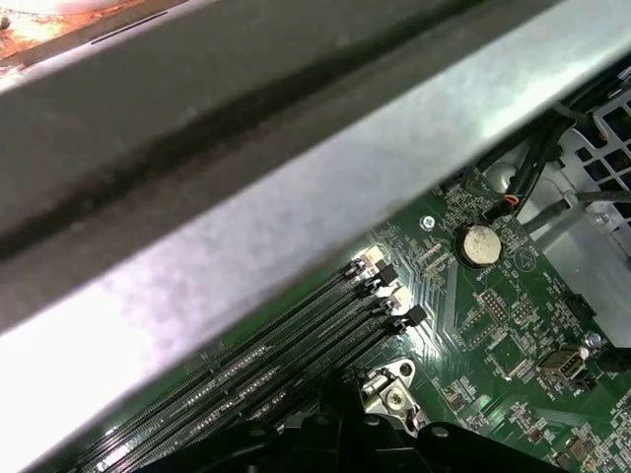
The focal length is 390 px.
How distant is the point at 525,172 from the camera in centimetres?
21.9

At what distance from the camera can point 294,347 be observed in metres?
0.17

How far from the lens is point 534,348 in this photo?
18.8 centimetres

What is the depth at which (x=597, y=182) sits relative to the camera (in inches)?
8.76

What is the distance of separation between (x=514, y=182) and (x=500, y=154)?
0.02m

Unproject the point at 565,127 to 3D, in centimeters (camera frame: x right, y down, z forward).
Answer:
(14.2, -6.5, 21.9)

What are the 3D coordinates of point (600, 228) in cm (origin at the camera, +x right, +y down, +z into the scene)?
(16.8, -0.8, 22.6)

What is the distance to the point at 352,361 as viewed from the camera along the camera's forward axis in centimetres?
17.0

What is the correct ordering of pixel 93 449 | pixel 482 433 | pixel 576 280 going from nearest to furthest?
pixel 93 449
pixel 482 433
pixel 576 280

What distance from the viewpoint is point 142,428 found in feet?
0.49

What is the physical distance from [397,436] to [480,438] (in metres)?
0.02

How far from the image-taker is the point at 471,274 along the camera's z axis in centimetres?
19.1

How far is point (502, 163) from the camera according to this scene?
22.8cm

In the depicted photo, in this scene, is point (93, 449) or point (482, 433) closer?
point (93, 449)

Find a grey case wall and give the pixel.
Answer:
(246,197)

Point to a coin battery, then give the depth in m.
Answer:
(479,244), 0.189 m

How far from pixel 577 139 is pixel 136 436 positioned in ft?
0.87

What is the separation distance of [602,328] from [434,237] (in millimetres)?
113

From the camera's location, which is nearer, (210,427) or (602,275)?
(210,427)
